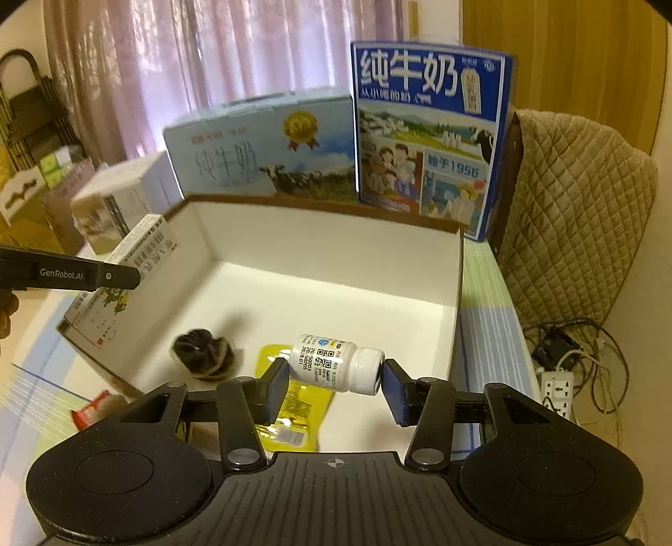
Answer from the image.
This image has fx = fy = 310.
Between the white pill bottle at <334, 366> and the yellow sachet at <294, 414>, which is at greater depth?
[A] the yellow sachet [B] the white pill bottle
[A]
The dark scrunchie at <204, 352> and the spot at <242, 143>: which is further from the camera?
[A] the dark scrunchie at <204, 352> [B] the spot at <242, 143>
[B]
How far from the camera would you say the spot at <525, 93> is?
[A] 0.372 m [B] 0.221 m [C] 0.625 m
[A]
Need depth of the spot at <473, 400> from the camera.
[A] 0.083 m [B] 0.122 m
[A]
Could you check which is nearer to the camera, the spot at <190, 90> or the spot at <228, 236>?
[A] the spot at <228, 236> [B] the spot at <190, 90>
[A]
depth check: the spot at <539, 74> beyond the spot at <237, 397>?
[A] No [B] Yes
[B]
